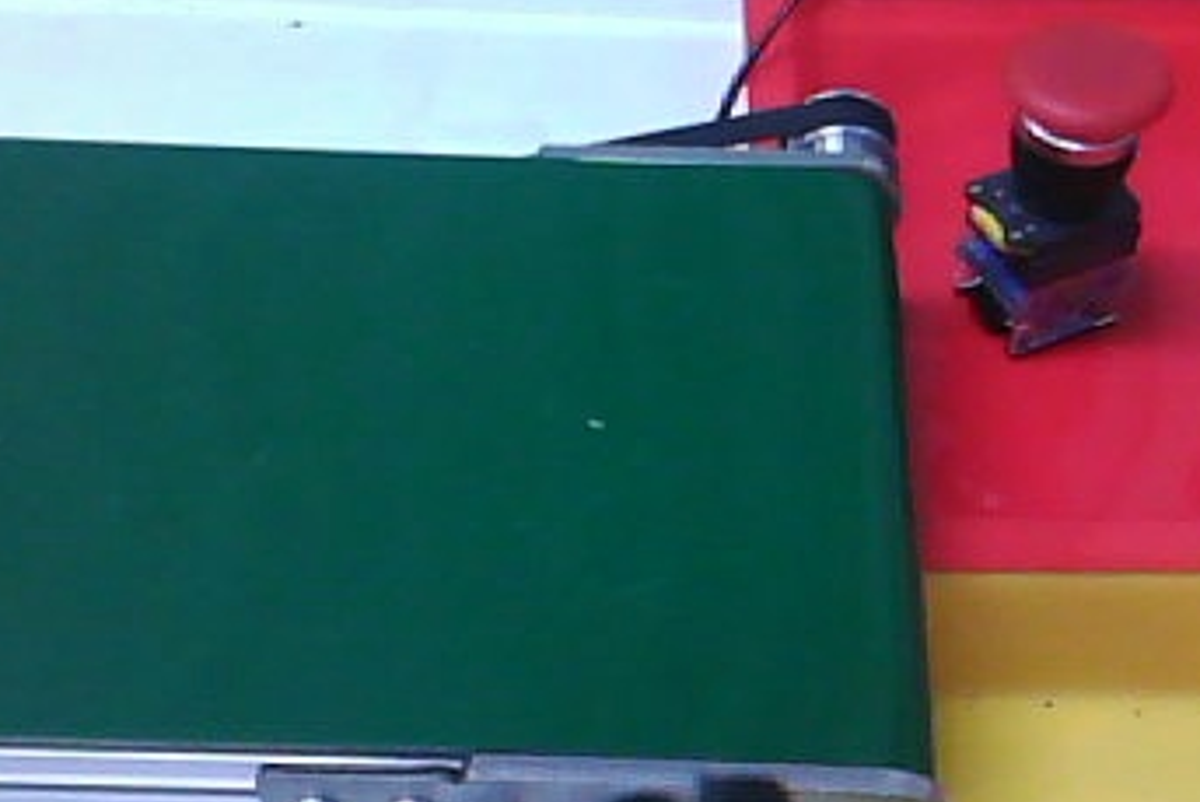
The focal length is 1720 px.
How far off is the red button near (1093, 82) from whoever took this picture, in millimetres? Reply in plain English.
Roughly 380 mm from the viewpoint.

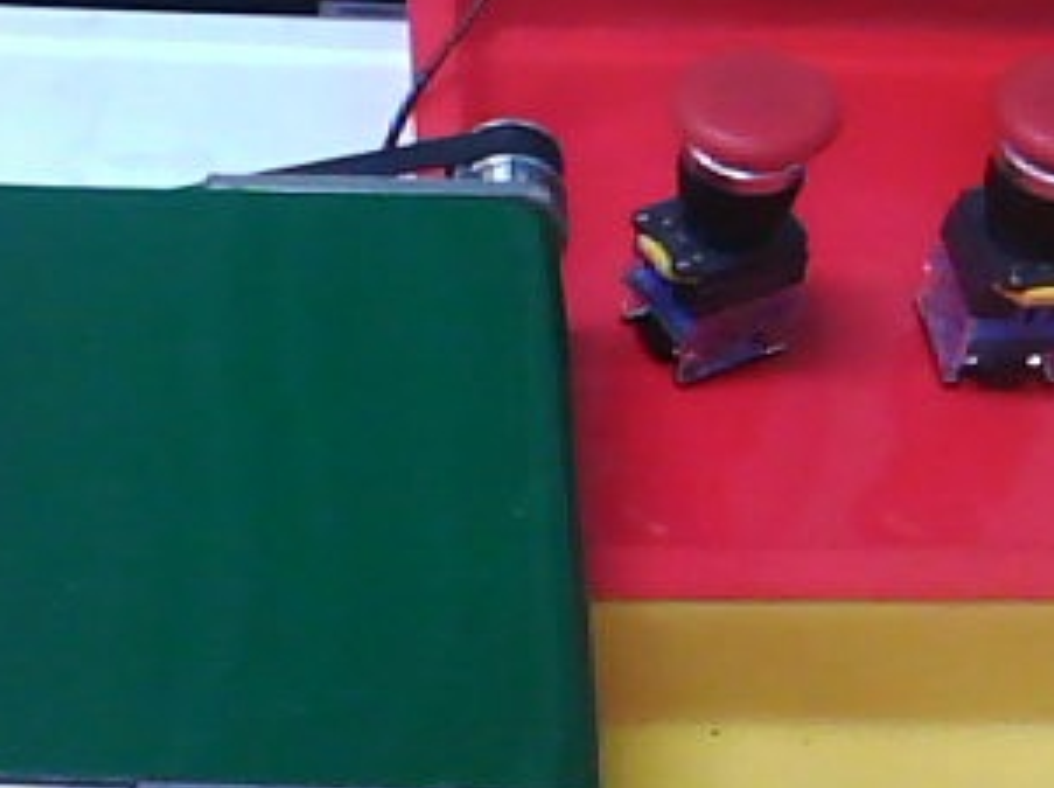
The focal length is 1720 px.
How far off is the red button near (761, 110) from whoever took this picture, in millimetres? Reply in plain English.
Roughly 381 mm from the viewpoint.

